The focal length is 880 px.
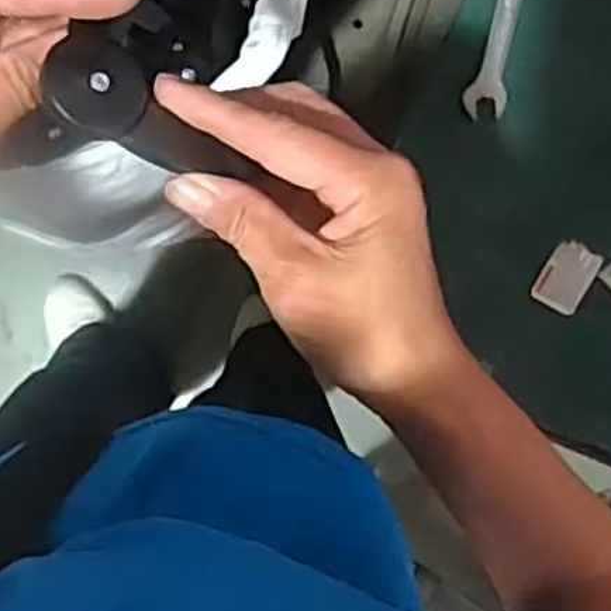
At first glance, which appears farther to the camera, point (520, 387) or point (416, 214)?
point (520, 387)

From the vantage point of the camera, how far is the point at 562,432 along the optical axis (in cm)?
55.7

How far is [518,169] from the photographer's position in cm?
52.4

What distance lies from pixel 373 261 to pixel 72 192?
506 millimetres

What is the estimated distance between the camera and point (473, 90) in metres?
0.518

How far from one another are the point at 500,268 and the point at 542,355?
0.060m

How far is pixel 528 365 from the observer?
55.4cm

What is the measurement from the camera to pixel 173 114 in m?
0.294

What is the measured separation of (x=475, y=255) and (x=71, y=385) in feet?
2.781

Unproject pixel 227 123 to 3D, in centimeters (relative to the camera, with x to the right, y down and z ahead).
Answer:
(-2.6, -6.1, 29.4)

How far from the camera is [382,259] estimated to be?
286 mm

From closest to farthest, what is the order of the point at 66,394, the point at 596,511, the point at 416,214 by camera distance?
the point at 416,214
the point at 596,511
the point at 66,394

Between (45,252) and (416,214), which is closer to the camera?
(416,214)

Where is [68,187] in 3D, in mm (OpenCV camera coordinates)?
(-205, -102, 753)

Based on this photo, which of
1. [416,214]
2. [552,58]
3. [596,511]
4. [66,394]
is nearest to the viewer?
[416,214]

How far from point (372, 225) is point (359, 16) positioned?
92.1 cm

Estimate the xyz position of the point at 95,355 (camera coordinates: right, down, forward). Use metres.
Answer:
(-0.301, 0.072, 1.256)

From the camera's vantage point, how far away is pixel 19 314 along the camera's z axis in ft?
4.305

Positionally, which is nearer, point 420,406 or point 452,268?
point 420,406

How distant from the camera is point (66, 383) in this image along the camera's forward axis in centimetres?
125.5

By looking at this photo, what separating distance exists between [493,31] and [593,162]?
96mm

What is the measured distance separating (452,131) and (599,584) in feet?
0.965

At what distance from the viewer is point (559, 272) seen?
536mm
